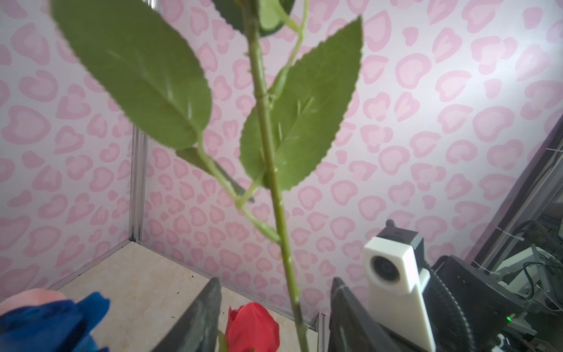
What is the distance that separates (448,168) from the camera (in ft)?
1.581

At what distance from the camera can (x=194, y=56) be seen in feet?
0.217

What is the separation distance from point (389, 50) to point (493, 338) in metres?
0.502

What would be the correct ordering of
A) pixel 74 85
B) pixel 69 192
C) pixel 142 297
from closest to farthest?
pixel 74 85 < pixel 69 192 < pixel 142 297

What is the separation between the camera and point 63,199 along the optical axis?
1.639ft

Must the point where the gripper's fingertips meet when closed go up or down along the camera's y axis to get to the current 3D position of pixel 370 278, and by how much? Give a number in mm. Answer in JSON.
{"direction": "down", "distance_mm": 31}

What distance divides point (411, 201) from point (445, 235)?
0.123 metres

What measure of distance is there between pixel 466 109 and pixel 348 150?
0.263 m

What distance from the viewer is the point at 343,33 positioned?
70 mm

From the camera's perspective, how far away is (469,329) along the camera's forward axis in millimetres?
173

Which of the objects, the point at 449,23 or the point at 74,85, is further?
the point at 74,85

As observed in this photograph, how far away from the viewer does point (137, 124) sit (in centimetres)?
6.8

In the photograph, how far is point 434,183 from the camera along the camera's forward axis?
498 mm

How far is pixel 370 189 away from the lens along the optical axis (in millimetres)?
541

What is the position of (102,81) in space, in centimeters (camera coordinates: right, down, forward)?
(-5.3, -2.7, 6.0)

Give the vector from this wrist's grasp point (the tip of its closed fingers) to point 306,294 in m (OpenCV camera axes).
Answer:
(0.113, 0.332, 0.583)

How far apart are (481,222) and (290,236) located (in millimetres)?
493

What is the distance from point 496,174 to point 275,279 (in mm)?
658

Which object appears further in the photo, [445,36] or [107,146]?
[107,146]

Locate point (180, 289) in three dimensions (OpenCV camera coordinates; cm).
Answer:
(-29.0, 33.0, 61.0)

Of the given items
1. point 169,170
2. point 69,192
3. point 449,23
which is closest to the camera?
point 449,23

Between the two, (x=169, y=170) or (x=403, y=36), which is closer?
(x=403, y=36)

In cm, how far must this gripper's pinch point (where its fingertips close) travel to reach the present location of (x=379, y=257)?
10.6

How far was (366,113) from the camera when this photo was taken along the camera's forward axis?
1.636 feet

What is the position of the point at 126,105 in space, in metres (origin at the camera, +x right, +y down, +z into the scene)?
(-0.048, -0.021, 0.064)

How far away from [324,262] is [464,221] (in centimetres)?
38.1

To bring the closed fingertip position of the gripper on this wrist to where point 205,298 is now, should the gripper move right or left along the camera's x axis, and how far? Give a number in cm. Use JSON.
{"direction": "left", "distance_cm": 2.6}
